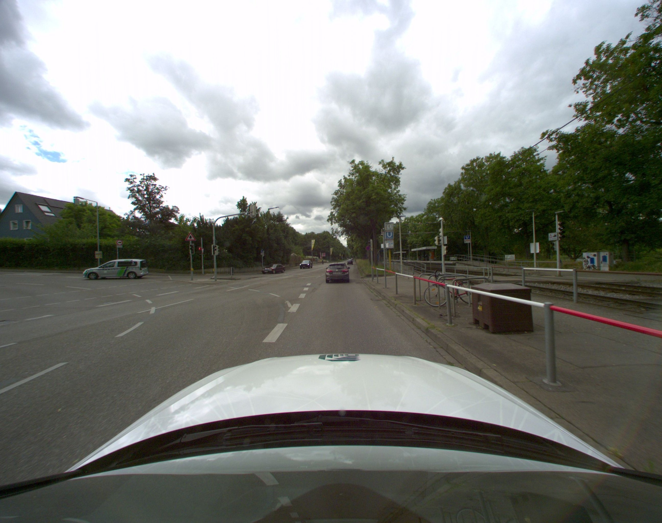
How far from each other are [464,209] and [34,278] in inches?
2021

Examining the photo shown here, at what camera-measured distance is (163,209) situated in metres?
30.7

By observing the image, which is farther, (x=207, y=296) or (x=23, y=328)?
(x=207, y=296)

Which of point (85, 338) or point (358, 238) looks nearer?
point (85, 338)

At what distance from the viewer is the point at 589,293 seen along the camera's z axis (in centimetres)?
888

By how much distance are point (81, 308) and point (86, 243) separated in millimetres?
28614

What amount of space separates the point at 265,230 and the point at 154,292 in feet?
94.5

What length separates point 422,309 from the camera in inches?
273

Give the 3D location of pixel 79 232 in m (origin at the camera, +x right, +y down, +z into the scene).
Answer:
(-34.42, -3.66, 33.34)

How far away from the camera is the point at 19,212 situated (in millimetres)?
38022

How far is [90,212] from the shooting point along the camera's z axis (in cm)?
3894

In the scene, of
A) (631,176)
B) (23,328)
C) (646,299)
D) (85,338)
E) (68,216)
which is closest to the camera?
(85,338)

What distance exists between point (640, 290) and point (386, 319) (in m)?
10.3

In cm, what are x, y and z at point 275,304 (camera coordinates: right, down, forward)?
(-228, 163, 934)

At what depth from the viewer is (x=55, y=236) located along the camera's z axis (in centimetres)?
3086

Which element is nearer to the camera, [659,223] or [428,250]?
[659,223]

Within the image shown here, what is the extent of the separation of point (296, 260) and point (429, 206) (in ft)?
115

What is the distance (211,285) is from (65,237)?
2788 cm

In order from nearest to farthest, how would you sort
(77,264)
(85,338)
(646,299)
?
1. (85,338)
2. (646,299)
3. (77,264)

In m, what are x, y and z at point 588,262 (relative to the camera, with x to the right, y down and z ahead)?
(19.24, 0.20, 18.83)

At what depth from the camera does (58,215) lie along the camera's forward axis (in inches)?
1477

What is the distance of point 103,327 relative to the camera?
642 centimetres

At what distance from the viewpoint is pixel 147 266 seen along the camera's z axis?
23.5 meters
